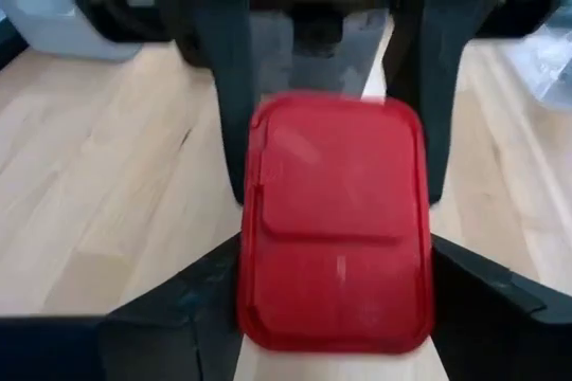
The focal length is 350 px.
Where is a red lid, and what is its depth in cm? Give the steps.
Pixel: (335, 217)
Endpoints: (334, 351), (341, 96)
Size in the image = √((341 - 334)² + (351 - 96)²) = 255 px
Physical size ≈ 6.2 cm
Distance from the camera = focal length · physical size / size in the image = 350 · 6.2 / 255 = 8.5 cm
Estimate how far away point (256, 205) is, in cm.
8.2
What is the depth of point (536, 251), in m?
0.254
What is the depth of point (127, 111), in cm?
33.9
